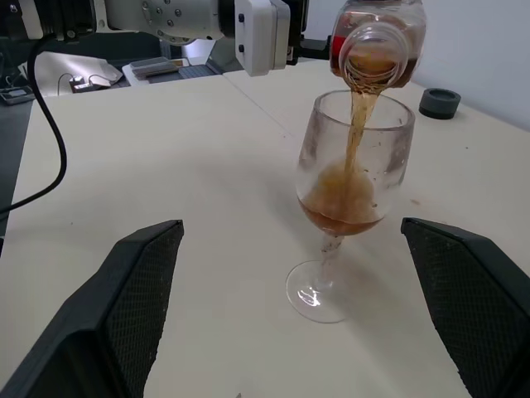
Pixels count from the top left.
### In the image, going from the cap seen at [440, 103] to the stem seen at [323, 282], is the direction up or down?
Down.

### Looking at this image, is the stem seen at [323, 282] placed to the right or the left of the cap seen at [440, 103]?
Left.

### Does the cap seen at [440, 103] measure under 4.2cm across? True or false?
False.

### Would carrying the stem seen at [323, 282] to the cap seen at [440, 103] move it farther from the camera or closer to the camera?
Farther.

